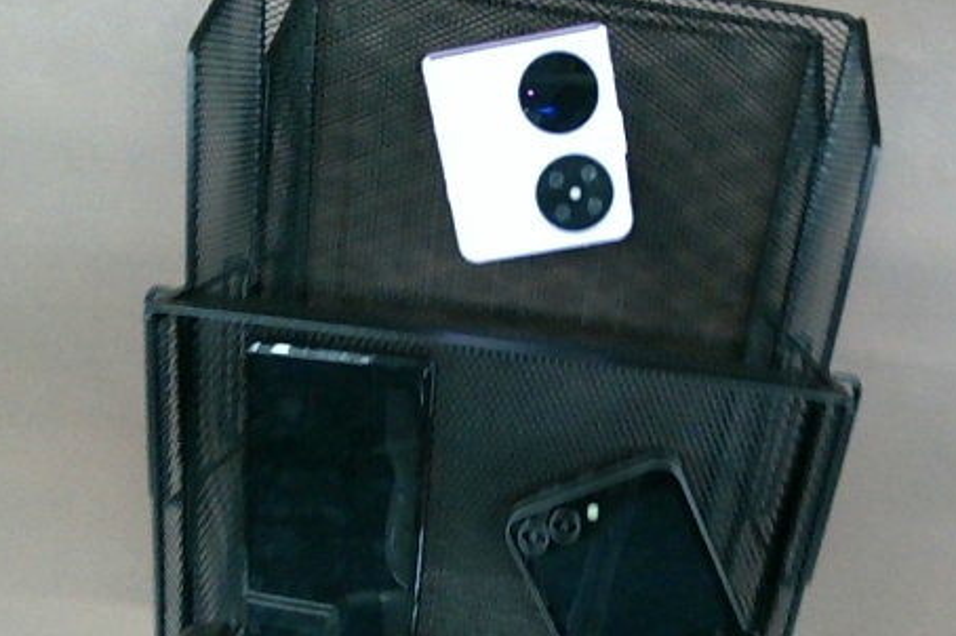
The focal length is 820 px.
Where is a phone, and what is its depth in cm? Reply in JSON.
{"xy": [611, 550], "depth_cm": 31.4}
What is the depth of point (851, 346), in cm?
43.2
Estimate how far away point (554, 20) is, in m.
0.390
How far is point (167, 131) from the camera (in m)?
0.413
